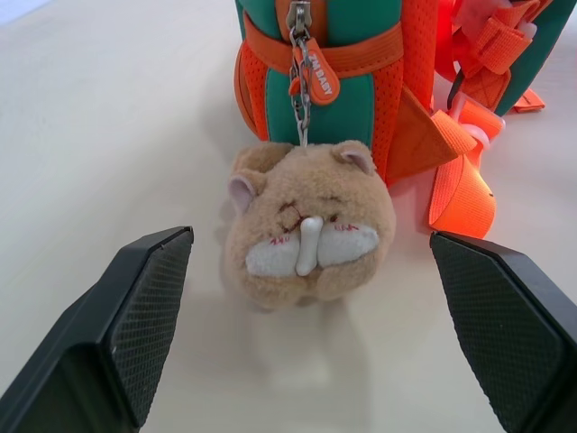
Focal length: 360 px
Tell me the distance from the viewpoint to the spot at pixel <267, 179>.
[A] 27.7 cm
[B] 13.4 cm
B
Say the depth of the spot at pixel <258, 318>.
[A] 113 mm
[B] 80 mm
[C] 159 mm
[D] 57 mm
C
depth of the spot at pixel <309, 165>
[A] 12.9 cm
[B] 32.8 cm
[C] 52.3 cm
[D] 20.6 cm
A
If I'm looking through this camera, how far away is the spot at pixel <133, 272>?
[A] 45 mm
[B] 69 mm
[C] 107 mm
B
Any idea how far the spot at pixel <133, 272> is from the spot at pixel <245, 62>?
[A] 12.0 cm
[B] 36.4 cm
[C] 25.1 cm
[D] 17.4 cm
A
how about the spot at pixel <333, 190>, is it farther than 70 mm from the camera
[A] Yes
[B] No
A
